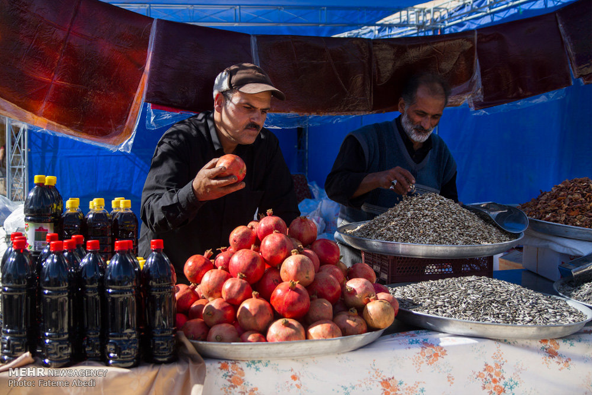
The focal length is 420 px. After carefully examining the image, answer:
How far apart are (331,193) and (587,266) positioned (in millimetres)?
1519

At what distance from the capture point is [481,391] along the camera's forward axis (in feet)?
4.92

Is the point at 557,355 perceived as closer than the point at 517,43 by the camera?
Yes

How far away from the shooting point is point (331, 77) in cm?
287

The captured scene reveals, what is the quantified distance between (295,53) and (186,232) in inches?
52.7

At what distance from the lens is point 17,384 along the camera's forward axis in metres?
1.16

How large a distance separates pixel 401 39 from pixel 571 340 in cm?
212

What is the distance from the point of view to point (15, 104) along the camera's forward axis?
2.14m

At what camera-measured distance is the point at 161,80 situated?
2.44 meters

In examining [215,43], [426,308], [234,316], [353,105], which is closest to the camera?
[234,316]

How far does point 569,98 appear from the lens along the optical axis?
4242mm

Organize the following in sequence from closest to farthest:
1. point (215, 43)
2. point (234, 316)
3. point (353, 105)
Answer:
point (234, 316)
point (215, 43)
point (353, 105)

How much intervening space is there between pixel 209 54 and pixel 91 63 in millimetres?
658

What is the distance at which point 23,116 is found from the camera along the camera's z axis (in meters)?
2.21

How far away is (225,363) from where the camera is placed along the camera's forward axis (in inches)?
52.1

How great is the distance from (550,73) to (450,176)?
102 centimetres

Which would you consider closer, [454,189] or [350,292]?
[350,292]

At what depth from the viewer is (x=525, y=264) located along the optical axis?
9.49 ft

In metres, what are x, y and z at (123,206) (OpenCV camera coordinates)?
(-0.70, 0.04, 1.71)

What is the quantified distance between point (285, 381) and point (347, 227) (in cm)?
140

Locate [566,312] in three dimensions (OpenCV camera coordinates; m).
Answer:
(1.07, 0.46, 1.67)

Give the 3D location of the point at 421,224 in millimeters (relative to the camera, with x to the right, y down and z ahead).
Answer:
(677, 146, 2260)
